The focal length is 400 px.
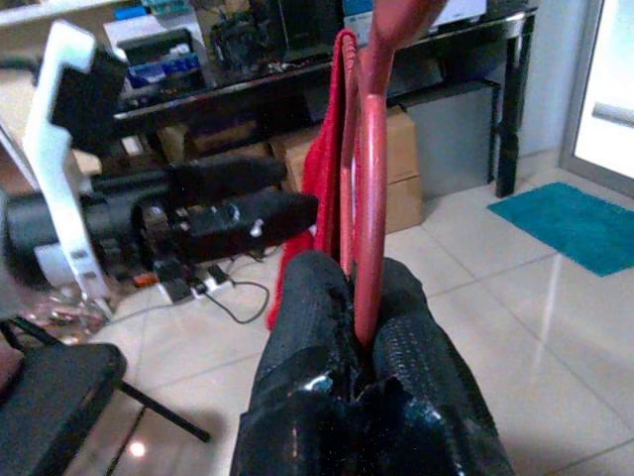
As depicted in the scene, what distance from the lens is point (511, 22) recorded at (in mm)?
1191

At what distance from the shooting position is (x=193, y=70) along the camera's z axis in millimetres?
1338

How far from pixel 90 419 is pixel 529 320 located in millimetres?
1019

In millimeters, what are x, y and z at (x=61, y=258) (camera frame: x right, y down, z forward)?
(-121, 12, 187)

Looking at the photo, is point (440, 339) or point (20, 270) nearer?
point (440, 339)

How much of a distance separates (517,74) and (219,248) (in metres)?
1.402

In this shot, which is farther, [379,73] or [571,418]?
[571,418]

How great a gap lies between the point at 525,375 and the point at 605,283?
0.388 m

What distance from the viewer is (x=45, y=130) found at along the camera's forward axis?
0.165 metres

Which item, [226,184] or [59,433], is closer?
[226,184]

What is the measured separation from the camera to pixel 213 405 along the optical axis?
0.999 m

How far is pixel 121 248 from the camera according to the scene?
7.16 inches

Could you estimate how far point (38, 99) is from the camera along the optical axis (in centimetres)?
16.0

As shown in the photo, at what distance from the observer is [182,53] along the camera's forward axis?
1.332m

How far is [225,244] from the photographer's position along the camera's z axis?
197 mm

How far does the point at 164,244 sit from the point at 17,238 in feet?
0.218

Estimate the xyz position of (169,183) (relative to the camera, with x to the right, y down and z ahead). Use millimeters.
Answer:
(-74, -24, 196)

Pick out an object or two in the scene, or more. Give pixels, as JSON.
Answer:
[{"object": "hanger", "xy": [369, 189]}]
